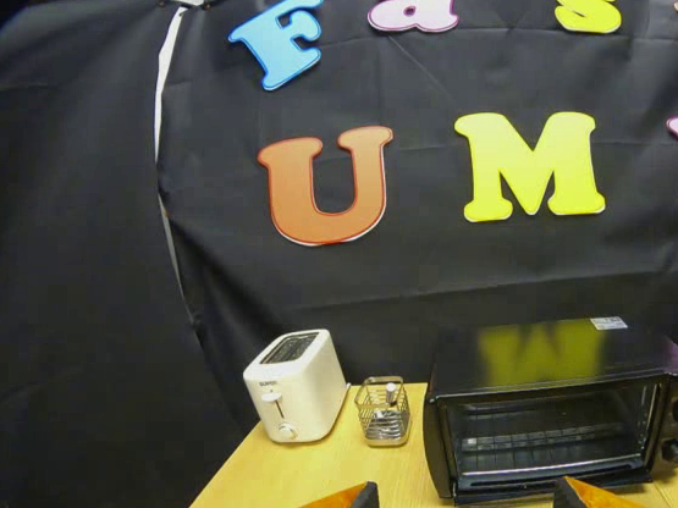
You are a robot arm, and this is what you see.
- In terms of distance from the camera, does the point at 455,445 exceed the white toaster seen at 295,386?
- Nope
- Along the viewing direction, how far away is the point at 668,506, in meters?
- It's 0.232 m away.
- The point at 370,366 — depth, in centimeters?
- That's 88.1 cm.
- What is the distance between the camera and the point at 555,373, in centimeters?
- 35.2 cm from the camera.
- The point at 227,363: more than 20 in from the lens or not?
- Yep
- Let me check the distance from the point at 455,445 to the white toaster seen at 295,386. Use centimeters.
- Roughly 28.4 cm in a straight line.
